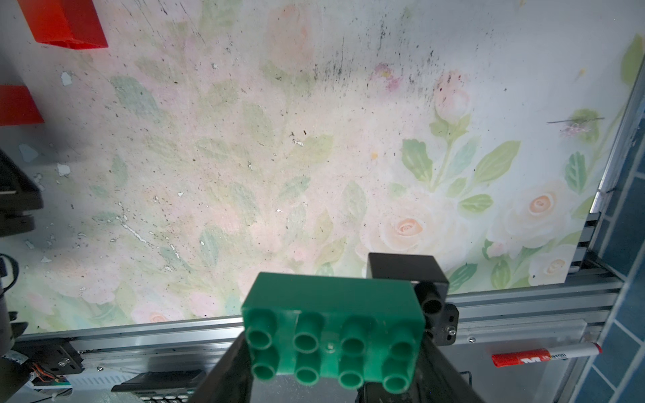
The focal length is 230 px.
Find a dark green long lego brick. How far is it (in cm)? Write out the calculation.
Pixel: (337, 328)
Opposite edges: (244, 322), (421, 339)
Size in the image = sqrt((421 - 244)^2 + (339 - 322)^2) = 178 px
Real size: about 6.1 cm
Depth = focal length * real size / size in the image = 230 * 6.1 / 178 = 7.9 cm
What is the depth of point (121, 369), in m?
0.388
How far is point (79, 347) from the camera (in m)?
0.371
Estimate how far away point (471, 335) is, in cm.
33.5
